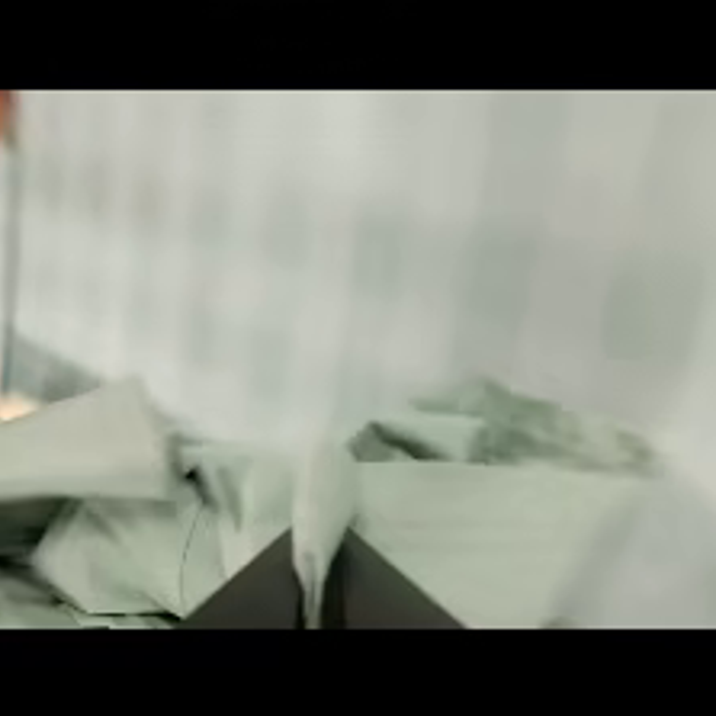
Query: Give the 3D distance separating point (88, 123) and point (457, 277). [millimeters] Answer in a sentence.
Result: The direct distance between point (88, 123) and point (457, 277) works out to 405 mm.
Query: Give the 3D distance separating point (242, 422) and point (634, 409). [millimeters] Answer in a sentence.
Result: The direct distance between point (242, 422) and point (634, 409) works out to 282 mm.
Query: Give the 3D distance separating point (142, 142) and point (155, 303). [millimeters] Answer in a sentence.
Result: The direct distance between point (142, 142) and point (155, 303) works out to 130 mm.
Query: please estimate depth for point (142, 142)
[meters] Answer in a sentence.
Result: The camera sees point (142, 142) at a depth of 0.600 m.
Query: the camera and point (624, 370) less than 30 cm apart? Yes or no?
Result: No.
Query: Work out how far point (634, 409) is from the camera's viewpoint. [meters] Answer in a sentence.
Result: From the viewpoint of this photo, point (634, 409) is 0.355 m away.
